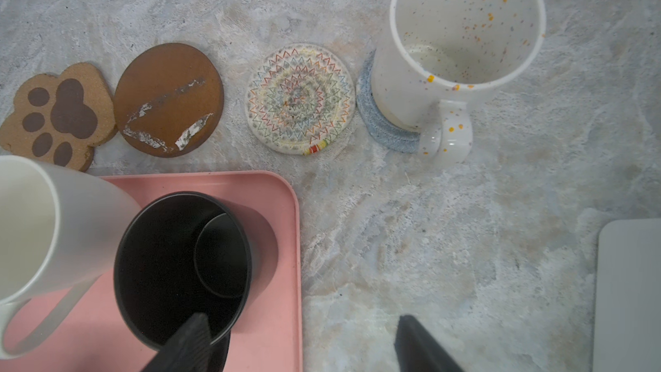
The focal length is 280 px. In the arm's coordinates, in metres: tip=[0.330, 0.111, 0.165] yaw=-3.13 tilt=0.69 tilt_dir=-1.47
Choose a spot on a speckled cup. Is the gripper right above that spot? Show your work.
Speckled cup: pixel (463, 35)
Going straight down, the gripper lands at: (319, 276)
Offset right in the image ≈ 0.120 m
Offset up in the image ≈ 0.185 m
Image right, in the arm's axes = (cos(yaw), sin(yaw)) = (cos(-3.13), sin(-3.13)) = (-1.000, -0.012)
Image up, in the arm's axes = (-sin(yaw), cos(yaw)) = (0.012, -1.000)
Move = offset right × image right + offset up × image up = 0.120 × (-1.000, -0.012) + 0.185 × (0.012, -1.000) = (-0.118, -0.186) m
Goal = tip + move = (0.330, 0.111) + (-0.118, -0.186) = (0.212, -0.075) m
Length of the move = √((-0.118)² + (-0.186)²) = 0.220 m
Lined up (within 0.02 m)? 0.220 ≥ 0.02, so no
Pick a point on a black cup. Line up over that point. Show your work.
Black cup: pixel (184, 242)
Going straight down, the gripper lands at: (319, 276)
Offset right in the image ≈ -0.111 m
Offset up in the image ≈ 0.026 m
Image right, in the arm's axes = (cos(yaw), sin(yaw)) = (cos(-3.13), sin(-3.13)) = (-1.000, -0.012)
Image up, in the arm's axes = (-sin(yaw), cos(yaw)) = (0.012, -1.000)
Move = offset right × image right + offset up × image up = -0.111 × (-1.000, -0.012) + 0.026 × (0.012, -1.000) = (0.111, -0.025) m
Goal = tip + move = (0.330, 0.111) + (0.111, -0.025) = (0.441, 0.086) m
Length of the move = √(0.111² + (-0.025)²) = 0.114 m
Lined up before moving (within 0.02 m)? 0.114 ≥ 0.02, so no
